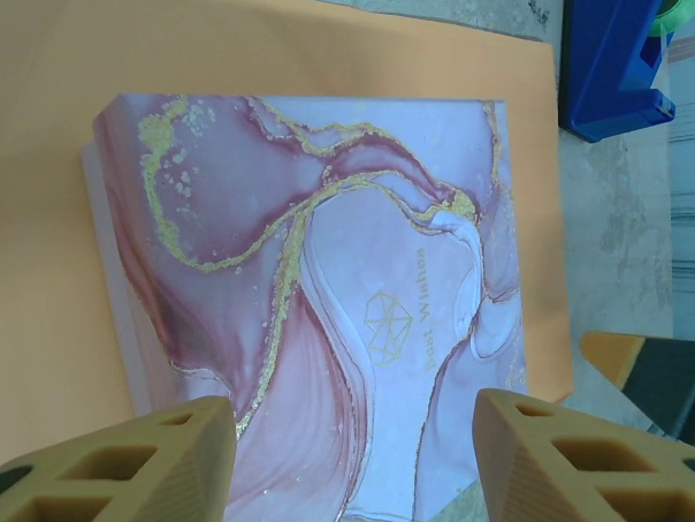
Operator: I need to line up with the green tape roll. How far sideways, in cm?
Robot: right by 24.2
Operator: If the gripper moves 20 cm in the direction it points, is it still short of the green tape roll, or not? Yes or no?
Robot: Yes.
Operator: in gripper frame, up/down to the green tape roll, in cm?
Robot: up by 8.7
